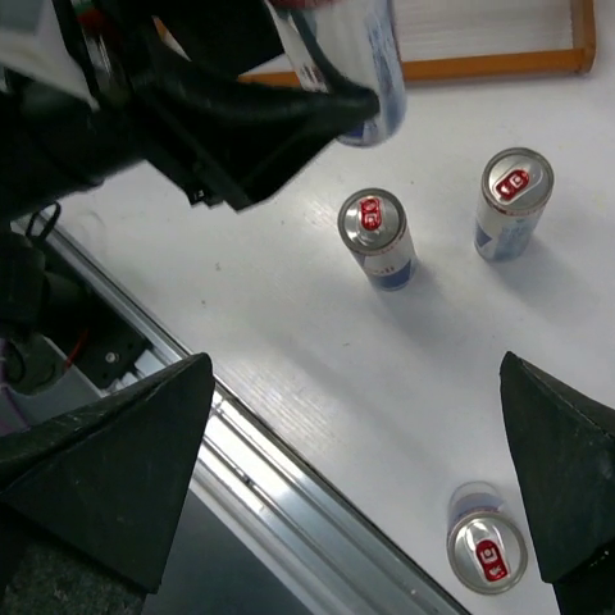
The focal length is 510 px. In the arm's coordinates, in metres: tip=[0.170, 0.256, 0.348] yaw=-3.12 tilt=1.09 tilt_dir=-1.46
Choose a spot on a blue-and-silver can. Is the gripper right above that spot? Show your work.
Blue-and-silver can: pixel (349, 35)
Spot straight below the gripper: (428, 396)
Error right in the image ≈ -0.008 m
Error up in the image ≈ 0.133 m
Image right, in the arm's axes = (cos(yaw), sin(yaw)) = (cos(-3.12), sin(-3.12)) = (-1.000, -0.022)
Image up, in the arm's axes = (-sin(yaw), cos(yaw)) = (0.022, -1.000)
Move = error right × image right + error up × image up = -0.008 × (-1.000, -0.022) + 0.133 × (0.022, -1.000) = (0.011, -0.133) m
New position = tip + move = (0.170, 0.256) + (0.011, -0.133) = (0.181, 0.123) m
Distance to move = √(0.011² + (-0.133)²) = 0.133 m
Lined up (within 0.02 m)? 0.133 ≥ 0.02, so no
